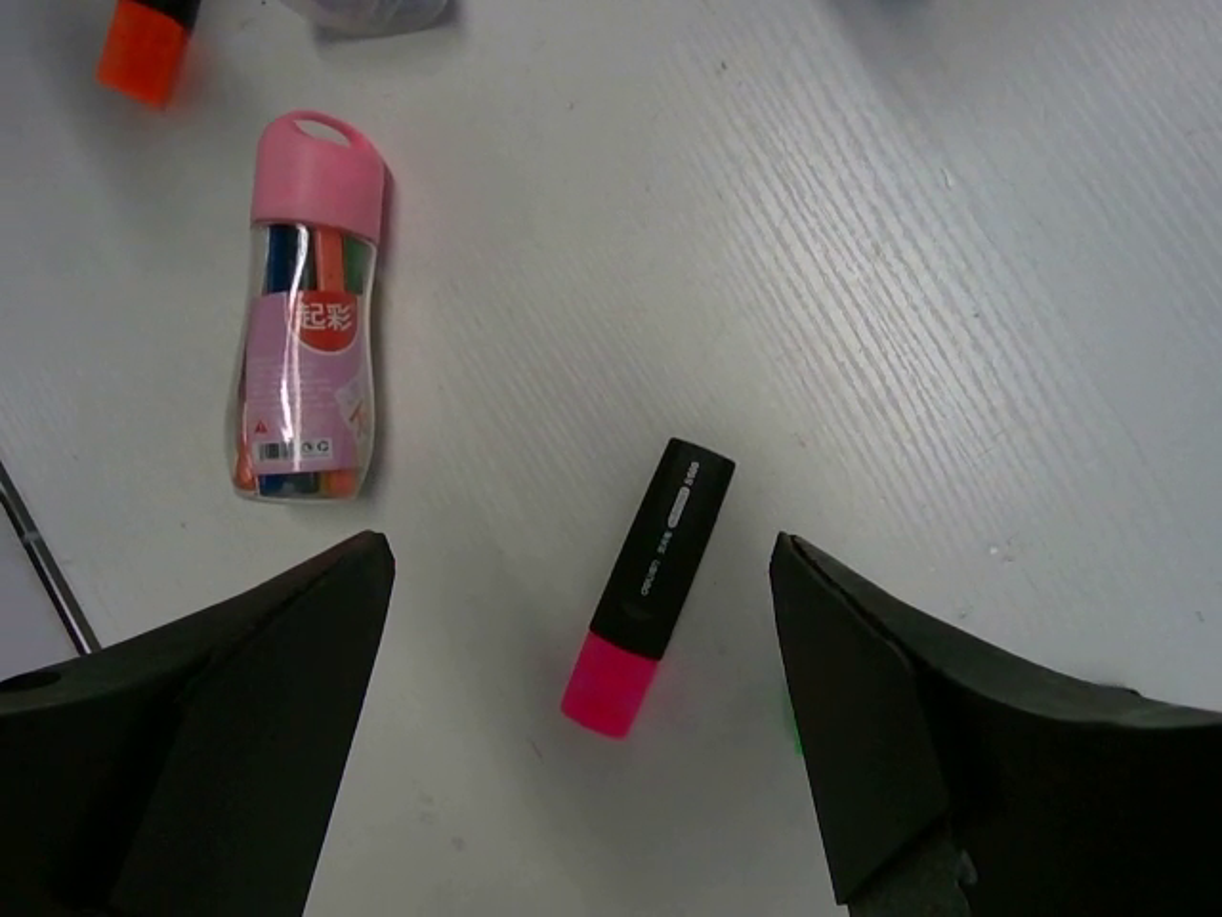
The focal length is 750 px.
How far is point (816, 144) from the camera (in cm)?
24.5
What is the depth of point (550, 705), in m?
0.279
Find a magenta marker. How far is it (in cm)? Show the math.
Location: (646, 591)
Edge pixels: (591, 729), (703, 449)
Span in the image = √((703 - 591)² + (729 - 449)²) = 302 px
Actual span ≈ 10.4 cm
Distance = focal length · actual span / span in the image = 750 · 10.4 / 302 = 25.8 cm
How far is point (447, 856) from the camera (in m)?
0.292
